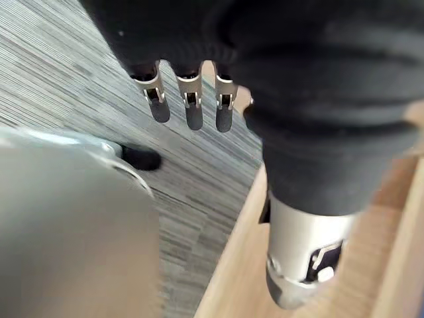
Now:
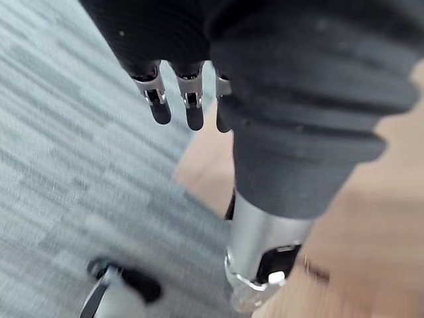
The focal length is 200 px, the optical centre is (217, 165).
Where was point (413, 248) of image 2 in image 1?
[412, 111]
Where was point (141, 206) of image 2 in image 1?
hidden
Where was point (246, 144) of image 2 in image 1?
on the gripper
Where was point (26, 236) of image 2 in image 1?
[44, 125]
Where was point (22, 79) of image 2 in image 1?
out of view
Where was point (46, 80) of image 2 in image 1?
out of view
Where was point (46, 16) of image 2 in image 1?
out of view
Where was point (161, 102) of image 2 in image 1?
on the gripper
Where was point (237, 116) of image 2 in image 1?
on the gripper
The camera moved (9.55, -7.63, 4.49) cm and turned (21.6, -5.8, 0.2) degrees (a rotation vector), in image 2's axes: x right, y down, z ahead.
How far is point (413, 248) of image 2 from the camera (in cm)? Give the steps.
Same point in image 1: (412, 111)
Lens distortion: small
With the camera's turn undone = (412, 111) rotated by (-21.6, 5.8, -0.2) degrees = (448, 185)
Disparity in y = 185 - 248 = -63 px
Pixels from centre = 185 - 165 = 20 px
Depth = (focal length * move down - pixels from centre * move ahead) / disparity = (200 * (-7.63) - 20 * 4.49) / (-63) = (-1526 - 89.8) / (-63) = -1615.8 / (-63) = 25.6 cm
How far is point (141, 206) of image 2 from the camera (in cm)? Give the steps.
Same point in image 1: hidden, so can't triangulate
Depth ~ 60.0 cm
